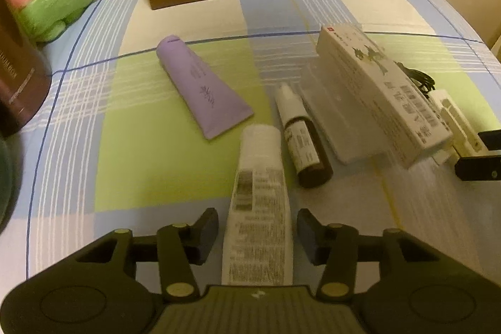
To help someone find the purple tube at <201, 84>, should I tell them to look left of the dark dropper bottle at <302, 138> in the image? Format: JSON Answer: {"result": "yes"}
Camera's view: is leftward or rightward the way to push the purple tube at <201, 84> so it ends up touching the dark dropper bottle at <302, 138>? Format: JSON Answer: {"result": "rightward"}
